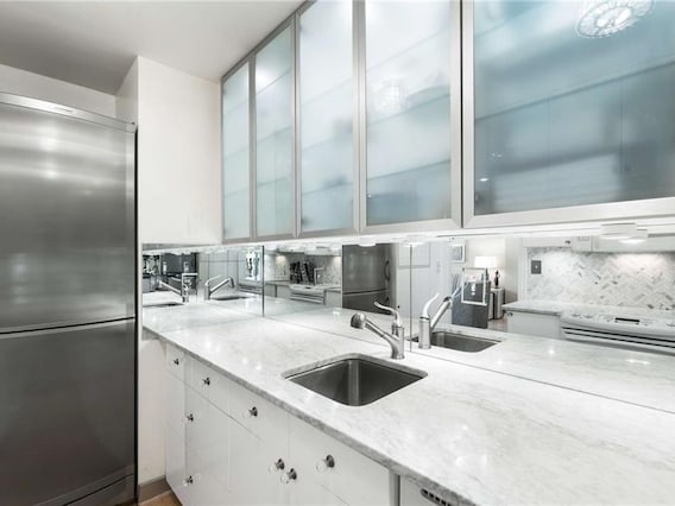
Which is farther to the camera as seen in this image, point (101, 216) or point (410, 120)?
point (101, 216)

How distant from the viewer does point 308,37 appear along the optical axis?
168 centimetres

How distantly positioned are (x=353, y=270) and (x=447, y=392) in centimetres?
99

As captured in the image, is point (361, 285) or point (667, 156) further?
point (361, 285)

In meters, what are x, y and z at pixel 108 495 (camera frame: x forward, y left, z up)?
(1.88, 1.24, -1.32)

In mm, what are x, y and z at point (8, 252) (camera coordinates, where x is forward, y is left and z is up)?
(1617, 1530, 3)

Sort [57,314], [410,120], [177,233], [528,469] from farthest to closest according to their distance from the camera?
[177,233], [57,314], [410,120], [528,469]

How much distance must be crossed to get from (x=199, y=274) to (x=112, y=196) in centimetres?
75

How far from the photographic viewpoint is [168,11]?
5.49 ft

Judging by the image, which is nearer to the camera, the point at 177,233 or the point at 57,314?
the point at 57,314

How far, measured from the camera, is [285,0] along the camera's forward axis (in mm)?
1660

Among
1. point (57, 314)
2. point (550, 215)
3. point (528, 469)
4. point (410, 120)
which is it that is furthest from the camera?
point (57, 314)

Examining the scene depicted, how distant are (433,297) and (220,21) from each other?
1761 mm

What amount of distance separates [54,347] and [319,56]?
6.34 feet

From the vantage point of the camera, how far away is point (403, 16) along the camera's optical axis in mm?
1272

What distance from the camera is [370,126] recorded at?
141cm

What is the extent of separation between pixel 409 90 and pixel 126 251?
5.66 feet

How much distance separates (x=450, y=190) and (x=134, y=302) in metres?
1.84

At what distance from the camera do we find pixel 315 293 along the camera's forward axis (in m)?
2.19

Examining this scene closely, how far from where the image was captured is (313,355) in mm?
1458

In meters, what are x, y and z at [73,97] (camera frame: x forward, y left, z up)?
(2.39, 1.82, 1.07)

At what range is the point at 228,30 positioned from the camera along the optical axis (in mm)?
1856

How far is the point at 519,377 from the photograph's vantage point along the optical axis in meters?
1.15
